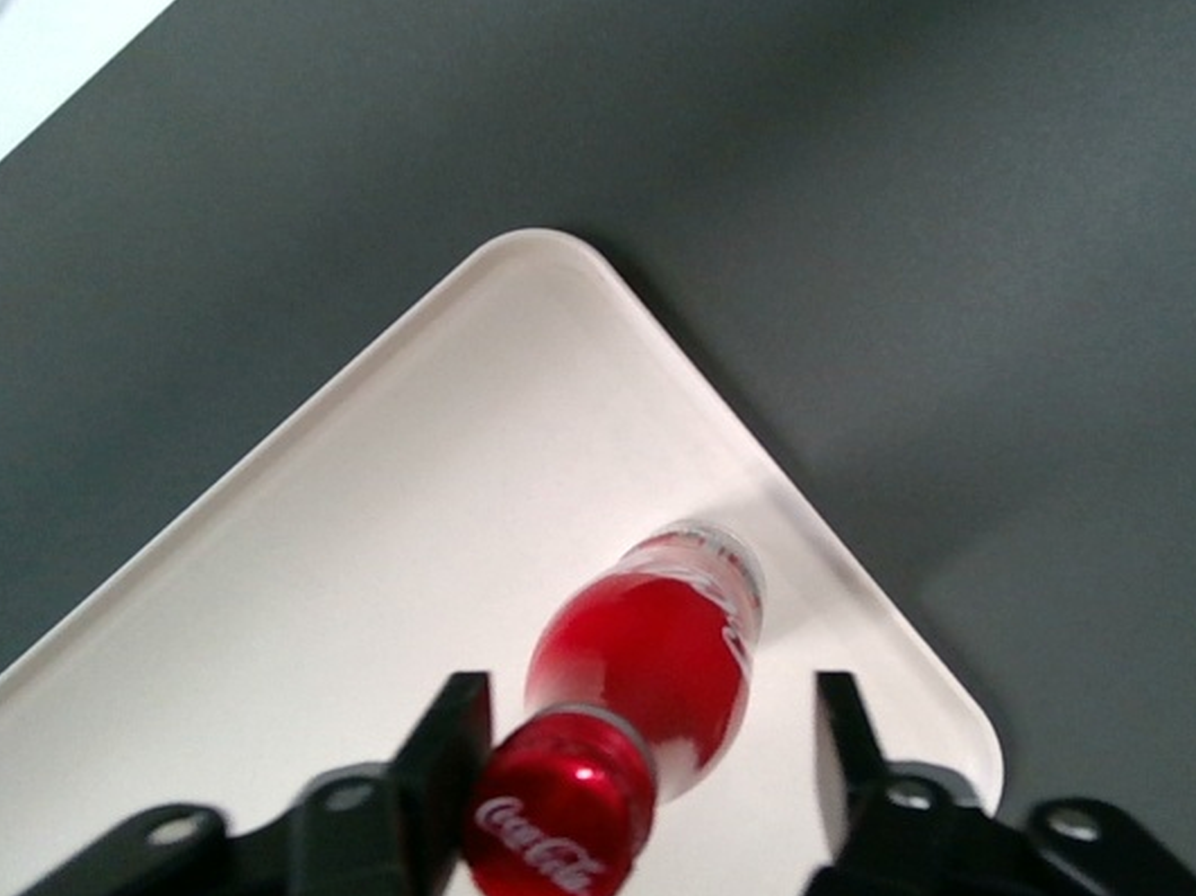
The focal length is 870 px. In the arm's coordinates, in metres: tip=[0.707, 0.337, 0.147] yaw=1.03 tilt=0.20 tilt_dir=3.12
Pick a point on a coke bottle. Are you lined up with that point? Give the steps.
Coke bottle: pixel (644, 696)
Going straight down, the gripper lands at: (641, 710)
Offset right in the image ≈ -0.002 m
Offset up in the image ≈ -0.001 m
Image right, in the arm's axes = (cos(yaw), sin(yaw)) = (cos(1.03), sin(1.03)) = (0.515, 0.857)
Image up, in the arm's axes = (-sin(yaw), cos(yaw)) = (-0.857, 0.515)
Move = offset right × image right + offset up × image up = -0.002 × (0.515, 0.857) + (-0.001) × (-0.857, 0.515) = (0.000, -0.002) m
Target = tip + move = (0.707, 0.337) + (0.000, -0.002) = (0.707, 0.335) m
Distance to move = √(0.000² + (-0.002)²) = 0.002 m
Lined up (within 0.02 m)? 0.002 < 0.02, so yes
